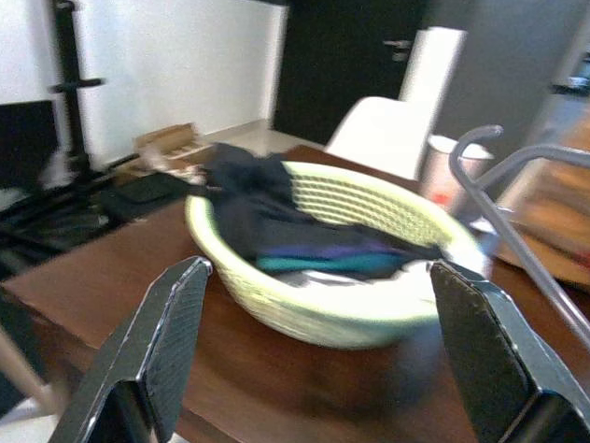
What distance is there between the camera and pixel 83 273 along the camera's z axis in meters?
0.384

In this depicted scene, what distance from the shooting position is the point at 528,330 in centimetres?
7.4

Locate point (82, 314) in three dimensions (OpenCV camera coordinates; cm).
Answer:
(-18.8, 8.2, 33.7)

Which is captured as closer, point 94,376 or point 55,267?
point 94,376

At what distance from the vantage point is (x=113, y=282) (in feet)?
1.232

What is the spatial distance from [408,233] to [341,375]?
0.192 m

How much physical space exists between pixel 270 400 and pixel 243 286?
0.292 feet

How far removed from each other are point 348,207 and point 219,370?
273 mm

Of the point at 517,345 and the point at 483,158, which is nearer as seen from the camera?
the point at 517,345

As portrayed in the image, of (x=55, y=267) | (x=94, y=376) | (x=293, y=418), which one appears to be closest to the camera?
(x=94, y=376)

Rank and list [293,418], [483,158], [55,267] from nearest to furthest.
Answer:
[293,418] → [55,267] → [483,158]

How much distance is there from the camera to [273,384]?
0.984ft

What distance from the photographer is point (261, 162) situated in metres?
0.450

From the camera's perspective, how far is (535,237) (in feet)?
1.638

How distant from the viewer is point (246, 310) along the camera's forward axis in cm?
35.9

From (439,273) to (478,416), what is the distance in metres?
0.037

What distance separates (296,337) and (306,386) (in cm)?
4.5

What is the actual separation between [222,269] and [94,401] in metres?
0.262

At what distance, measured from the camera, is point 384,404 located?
0.990 feet

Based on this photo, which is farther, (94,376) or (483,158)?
(483,158)

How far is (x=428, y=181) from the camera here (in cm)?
63.6

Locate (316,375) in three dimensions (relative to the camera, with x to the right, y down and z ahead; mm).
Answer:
(18, 127, 315)

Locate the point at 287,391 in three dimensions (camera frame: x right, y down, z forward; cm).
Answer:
(-0.5, 13.3, 29.7)
